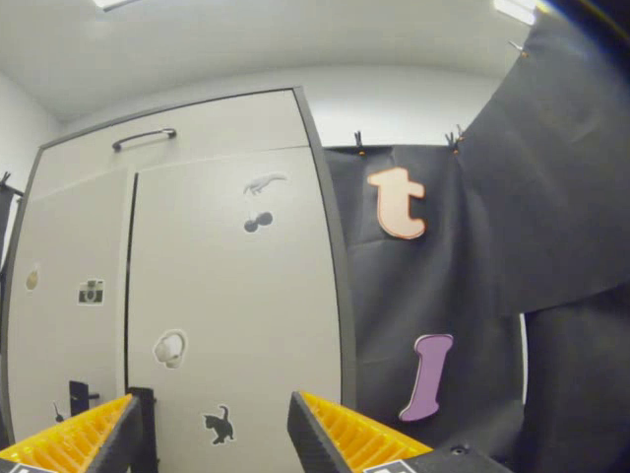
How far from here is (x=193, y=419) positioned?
27.2cm

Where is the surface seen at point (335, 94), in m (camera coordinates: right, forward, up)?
(0.145, 1.309, 0.728)

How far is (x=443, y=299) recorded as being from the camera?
2.656ft

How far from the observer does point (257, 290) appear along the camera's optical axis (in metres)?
0.34

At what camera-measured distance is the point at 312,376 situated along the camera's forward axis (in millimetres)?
302

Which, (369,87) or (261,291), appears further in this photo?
(369,87)

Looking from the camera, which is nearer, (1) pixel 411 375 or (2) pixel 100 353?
(2) pixel 100 353

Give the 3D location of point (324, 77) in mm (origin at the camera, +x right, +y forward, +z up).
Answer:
(119, 1405, 899)

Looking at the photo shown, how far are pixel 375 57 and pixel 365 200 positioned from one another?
125.4 cm

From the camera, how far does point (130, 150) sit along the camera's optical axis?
0.42 metres

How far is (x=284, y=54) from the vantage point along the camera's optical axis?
1.49 meters

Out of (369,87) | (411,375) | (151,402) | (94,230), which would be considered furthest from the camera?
(369,87)

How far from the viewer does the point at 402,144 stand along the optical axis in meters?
1.07

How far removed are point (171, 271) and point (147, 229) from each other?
8.0cm

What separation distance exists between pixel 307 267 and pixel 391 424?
25.21 inches

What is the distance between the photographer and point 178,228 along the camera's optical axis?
36.6 cm

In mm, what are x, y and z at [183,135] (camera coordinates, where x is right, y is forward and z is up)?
(-190, 433, 184)

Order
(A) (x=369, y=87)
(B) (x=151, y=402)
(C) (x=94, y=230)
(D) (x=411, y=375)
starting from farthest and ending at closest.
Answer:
(A) (x=369, y=87), (D) (x=411, y=375), (C) (x=94, y=230), (B) (x=151, y=402)

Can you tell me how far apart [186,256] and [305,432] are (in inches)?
11.61

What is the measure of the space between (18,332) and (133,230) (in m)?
0.26

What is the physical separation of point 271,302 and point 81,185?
1.208ft

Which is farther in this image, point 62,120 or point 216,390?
point 62,120

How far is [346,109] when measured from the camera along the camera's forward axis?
1.25 meters
